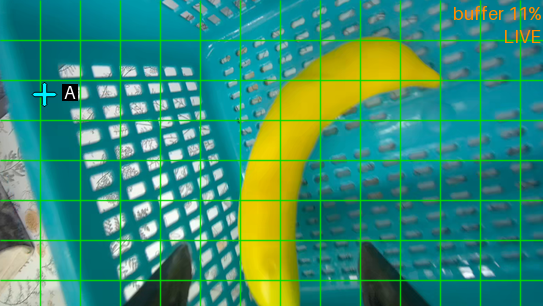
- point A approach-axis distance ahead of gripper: 37 mm
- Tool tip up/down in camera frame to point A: up
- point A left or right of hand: left
